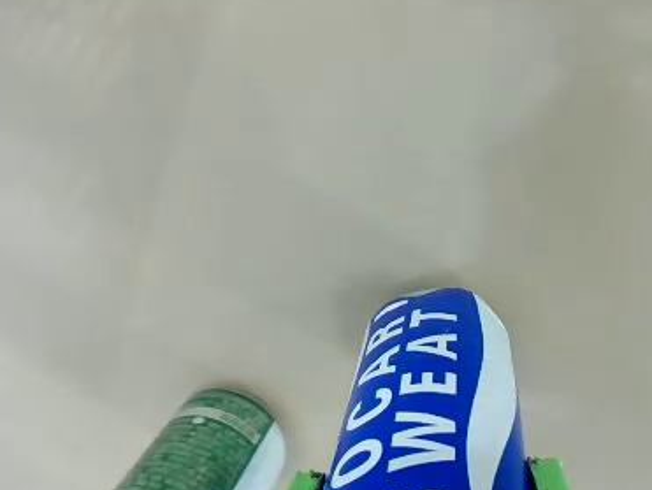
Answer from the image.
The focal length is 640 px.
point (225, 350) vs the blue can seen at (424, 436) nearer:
blue can seen at (424, 436)
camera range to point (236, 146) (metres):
0.206
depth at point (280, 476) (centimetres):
25.1
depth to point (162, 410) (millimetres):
258
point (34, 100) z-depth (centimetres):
22.1
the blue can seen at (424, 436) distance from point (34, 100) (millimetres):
190
